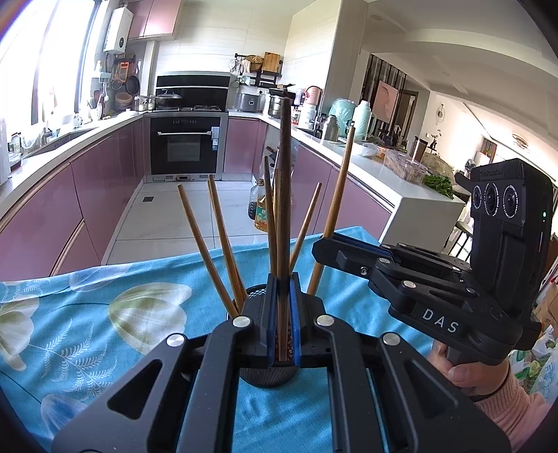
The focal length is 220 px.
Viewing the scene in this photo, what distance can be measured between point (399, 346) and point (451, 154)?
5073mm

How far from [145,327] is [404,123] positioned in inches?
188.34

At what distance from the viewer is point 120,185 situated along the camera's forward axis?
1323mm

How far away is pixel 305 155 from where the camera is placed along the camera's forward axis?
3.981ft

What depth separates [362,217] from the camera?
77.6cm

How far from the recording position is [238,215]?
184.6 cm

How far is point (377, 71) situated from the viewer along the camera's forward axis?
2692 millimetres

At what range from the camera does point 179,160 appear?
2067 millimetres

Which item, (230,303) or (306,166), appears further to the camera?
(306,166)

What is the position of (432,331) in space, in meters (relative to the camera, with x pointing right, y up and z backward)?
(0.070, -0.049, -0.072)

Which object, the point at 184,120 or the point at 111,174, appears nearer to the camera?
the point at 111,174

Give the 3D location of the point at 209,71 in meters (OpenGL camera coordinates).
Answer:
(-0.848, 1.801, -1.943)

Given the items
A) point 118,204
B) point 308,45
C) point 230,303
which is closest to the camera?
point 230,303

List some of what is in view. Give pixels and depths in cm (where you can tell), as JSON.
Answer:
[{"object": "mesh holder", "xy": [266, 378]}, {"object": "paler chopstick", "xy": [337, 206]}, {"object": "dark chopstick", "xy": [283, 195], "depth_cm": 10.0}, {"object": "blue flowered cloth", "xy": [104, 314]}]

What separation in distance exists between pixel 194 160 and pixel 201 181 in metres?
0.258

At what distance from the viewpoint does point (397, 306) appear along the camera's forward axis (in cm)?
8.9

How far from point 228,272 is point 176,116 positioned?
2213 millimetres

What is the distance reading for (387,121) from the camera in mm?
3238
